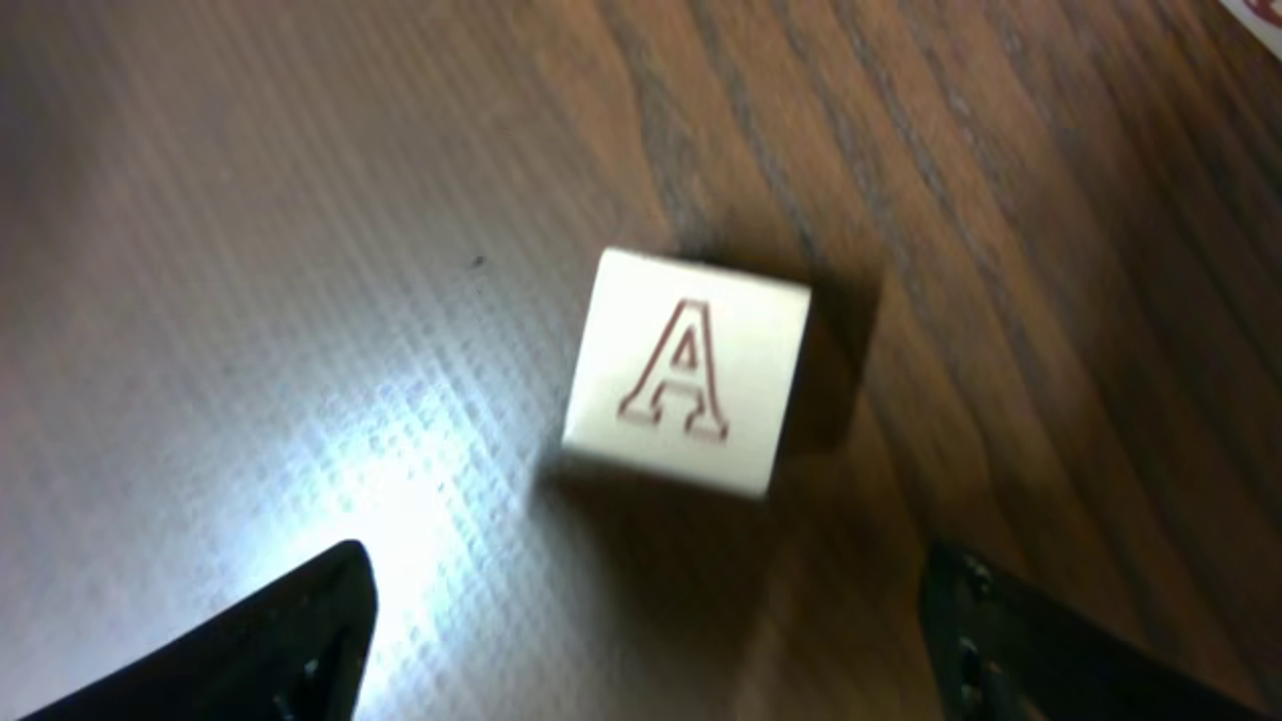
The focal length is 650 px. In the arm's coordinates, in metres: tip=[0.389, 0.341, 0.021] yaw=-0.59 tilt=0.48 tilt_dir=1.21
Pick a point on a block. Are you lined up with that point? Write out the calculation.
Block: at (696, 327)
Going straight down, the gripper lands at: (652, 546)
Gap right in the image ~ 0.009 m
Gap up in the image ~ 0.040 m
Image right, in the arm's axes = (cos(yaw), sin(yaw)) = (cos(-0.59), sin(-0.59)) = (0.831, -0.556)
Image up, in the arm's axes = (-sin(yaw), cos(yaw)) = (0.556, 0.831)
Move = gap right * image right + gap up * image up = 0.009 * (0.831, -0.556) + 0.040 * (0.556, 0.831) = (0.030, 0.028) m
New position = tip + move = (0.389, 0.341) + (0.030, 0.028) = (0.419, 0.369) m
Distance to move = sqrt(0.030**2 + 0.028**2) = 0.041 m
Lined up (within 0.02 m)? 0.041 >= 0.02, so no
